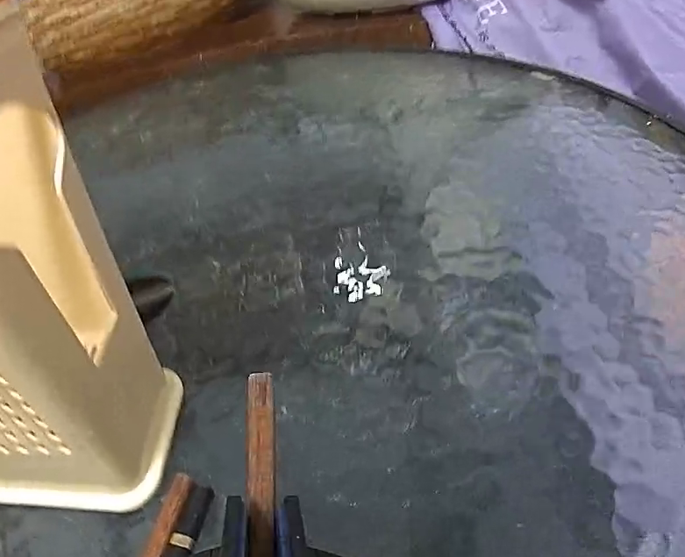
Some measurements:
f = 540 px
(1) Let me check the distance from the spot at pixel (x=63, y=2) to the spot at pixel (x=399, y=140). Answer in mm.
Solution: Approximately 522 mm.
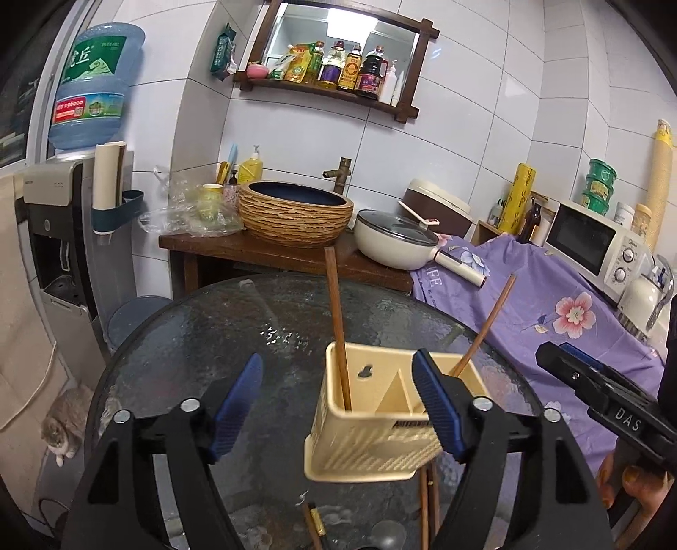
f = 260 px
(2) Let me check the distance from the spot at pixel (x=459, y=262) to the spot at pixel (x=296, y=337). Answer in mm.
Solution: Approximately 556 mm.
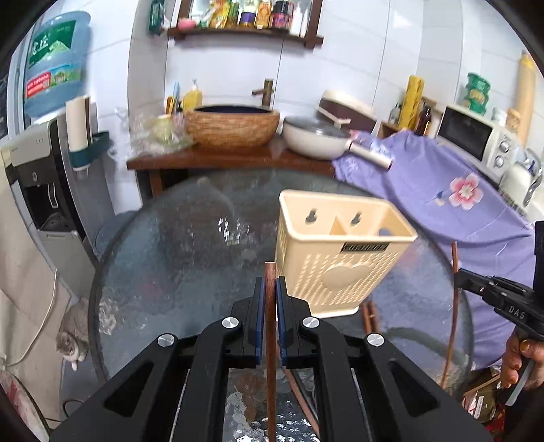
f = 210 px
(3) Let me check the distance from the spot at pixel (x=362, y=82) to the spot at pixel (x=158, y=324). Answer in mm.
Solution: Approximately 1377 mm.
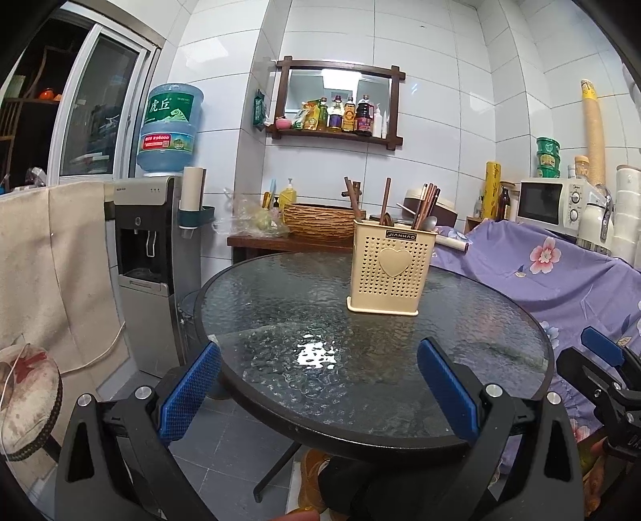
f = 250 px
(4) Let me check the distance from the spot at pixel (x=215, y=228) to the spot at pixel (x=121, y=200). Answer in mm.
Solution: Approximately 446 mm.
